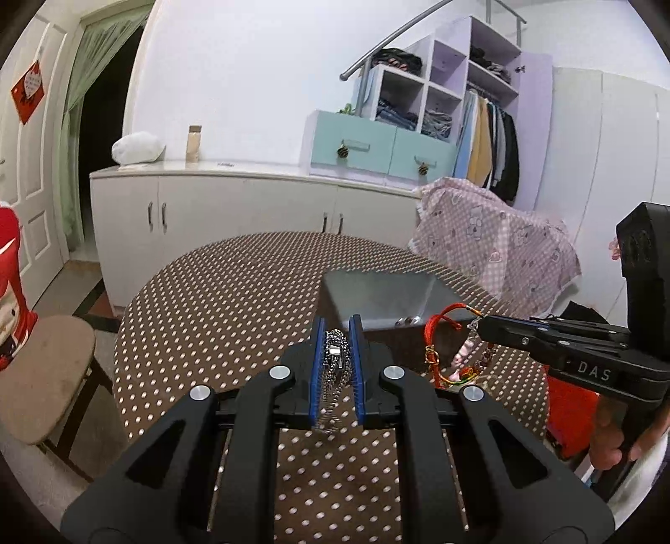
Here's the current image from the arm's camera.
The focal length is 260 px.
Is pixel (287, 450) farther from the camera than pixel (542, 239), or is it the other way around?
pixel (542, 239)

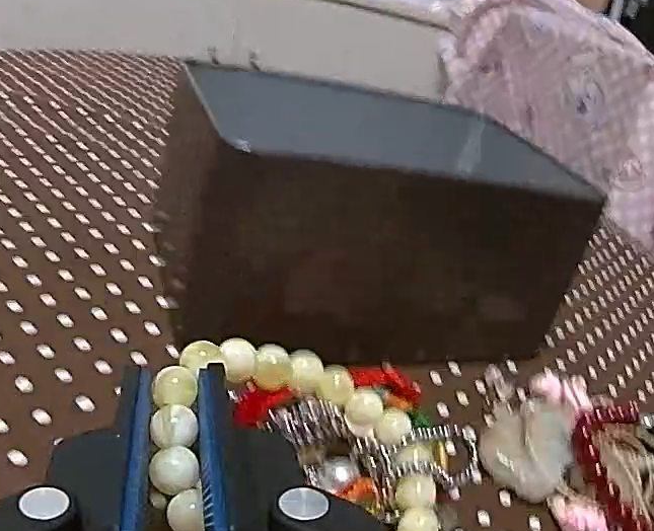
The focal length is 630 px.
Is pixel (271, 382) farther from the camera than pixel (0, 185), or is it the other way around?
pixel (0, 185)

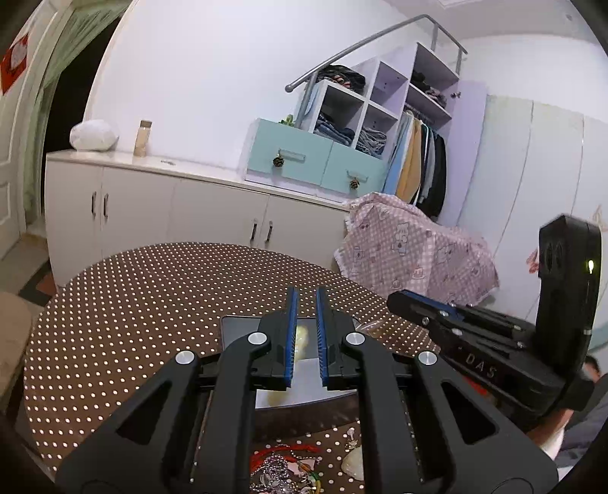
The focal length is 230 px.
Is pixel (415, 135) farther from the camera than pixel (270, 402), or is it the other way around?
pixel (415, 135)

